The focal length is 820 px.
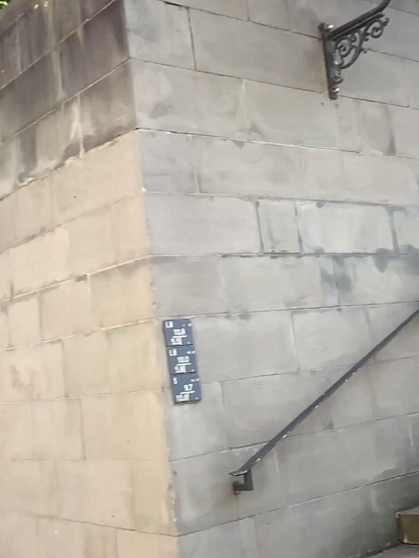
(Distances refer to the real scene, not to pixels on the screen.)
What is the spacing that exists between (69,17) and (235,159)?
3.47 feet

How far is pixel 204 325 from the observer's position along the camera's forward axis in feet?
11.7

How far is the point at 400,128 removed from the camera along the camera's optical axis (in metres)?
4.75

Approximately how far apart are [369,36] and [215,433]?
8.25 feet

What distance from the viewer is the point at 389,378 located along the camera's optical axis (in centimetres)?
428

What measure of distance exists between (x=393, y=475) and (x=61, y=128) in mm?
2398

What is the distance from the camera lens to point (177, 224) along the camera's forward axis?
358 cm

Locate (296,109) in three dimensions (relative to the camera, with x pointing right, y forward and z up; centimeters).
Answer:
(44, 422, 86)

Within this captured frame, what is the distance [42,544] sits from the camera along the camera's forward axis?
163 inches

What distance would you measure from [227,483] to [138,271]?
3.23ft

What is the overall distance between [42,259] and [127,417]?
105cm

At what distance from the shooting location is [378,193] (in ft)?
14.8

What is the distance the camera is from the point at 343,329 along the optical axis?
413 centimetres

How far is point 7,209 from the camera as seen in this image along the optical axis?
449cm

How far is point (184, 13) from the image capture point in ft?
12.6

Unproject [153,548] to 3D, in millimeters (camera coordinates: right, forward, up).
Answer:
(-227, 3343, -1108)

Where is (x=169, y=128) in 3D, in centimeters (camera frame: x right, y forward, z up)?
(-18, 366, 67)
